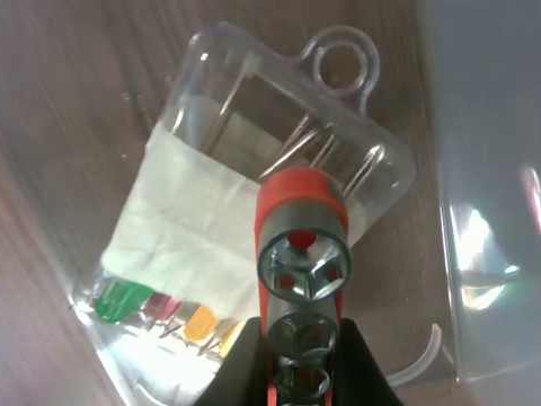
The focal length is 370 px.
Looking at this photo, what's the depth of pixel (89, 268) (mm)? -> Approx. 160 millimeters.
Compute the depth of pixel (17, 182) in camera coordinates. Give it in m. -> Approx. 0.148 meters.
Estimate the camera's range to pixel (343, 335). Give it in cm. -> Approx. 7.4 centimeters.
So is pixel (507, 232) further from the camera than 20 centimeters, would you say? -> Nope.
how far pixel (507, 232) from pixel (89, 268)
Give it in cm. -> Approx. 17.5 centimeters.
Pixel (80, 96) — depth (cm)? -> Approx. 13.5 centimeters.
